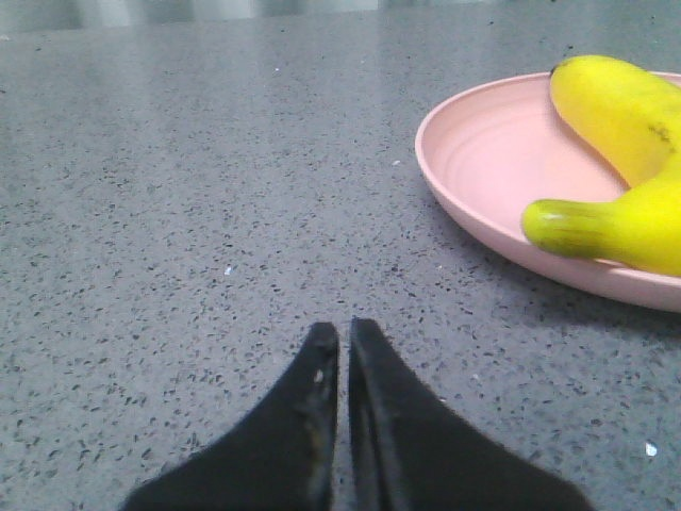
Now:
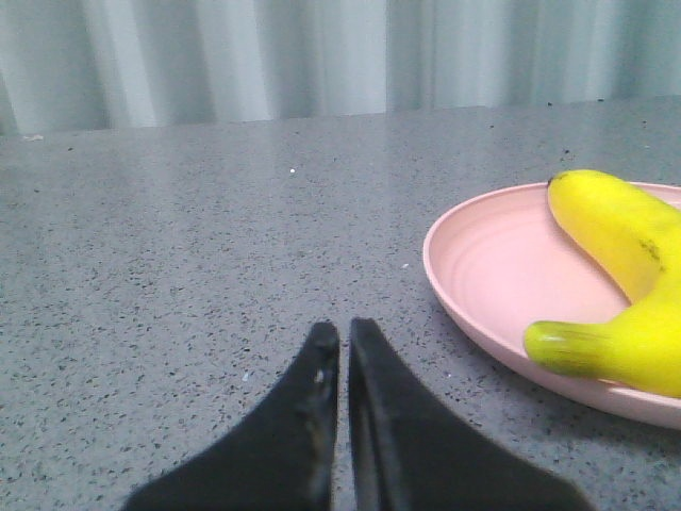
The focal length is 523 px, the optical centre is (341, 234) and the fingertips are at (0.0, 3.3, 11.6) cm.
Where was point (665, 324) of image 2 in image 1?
[674, 201]
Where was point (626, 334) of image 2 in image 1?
[631, 212]
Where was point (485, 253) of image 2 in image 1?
[481, 147]
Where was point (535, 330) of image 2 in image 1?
[535, 208]
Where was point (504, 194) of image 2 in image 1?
[504, 85]
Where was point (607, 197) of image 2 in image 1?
[613, 81]
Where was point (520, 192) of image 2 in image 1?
[521, 83]
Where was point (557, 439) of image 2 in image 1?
[550, 325]
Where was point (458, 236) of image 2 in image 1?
[453, 129]
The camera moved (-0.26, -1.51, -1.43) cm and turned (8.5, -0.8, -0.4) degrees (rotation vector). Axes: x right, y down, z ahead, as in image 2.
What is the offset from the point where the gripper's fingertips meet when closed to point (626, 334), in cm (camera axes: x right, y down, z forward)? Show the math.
Same point in image 1: (631, 212)
Lens distortion: small
Without the rotation = (631, 212) rotated by (-8.5, 0.8, 0.4) degrees = (642, 292)
Shift in y = 292 - 334 = -42 px
Pixels from centre = 292 - 234 = 58 px
Depth = (focal length × move down - pixels from centre × move ahead) / shift = (523 × (-1.51) - 58 × (-1.43)) / (-42) = (-789.73 - (-82.94)) / (-42) = -706.79 / (-42) = 16.8 cm
Right of the camera ≈ 9.0 cm
Down from the camera ≈ 3.2 cm
From the fingertips = (right, down, depth) - fingertips = (9.0, 3.2, 16.8) - (0.0, 3.3, 11.6) = (9.0, -0.1, 5.2) cm
Between the fingers? no
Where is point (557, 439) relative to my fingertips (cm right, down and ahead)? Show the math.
Same point in image 1: (550, 325)
Lens distortion: small
Without the rotation = (550, 325) rotated by (-8.5, 0.8, 0.4) degrees = (566, 410)
Shift in y = 410 - 439 = -29 px
Pixels from centre = 410 - 234 = 176 px
Depth = (focal length × move down - pixels from centre × move ahead) / shift = (523 × (-1.51) - 176 × (-1.43)) / (-29) = (-789.73 - (-251.68)) / (-29) = -538.05 / (-29) = 18.6 cm
Right of the camera = (x - centre x) × depth / focal length = (557 - 341) × 18.6 / 523 = 7.7 cm
Down from the camera = (y - centre y) × depth / focal length = (439 - 234) × 18.6 / 523 = 7.3 cm
From the fingertips = (right, down, depth) - fingertips = (7.7, 7.3, 18.6) - (0.0, 3.3, 11.6) = (7.7, 4.0, 7.0) cm
Between the fingers? no
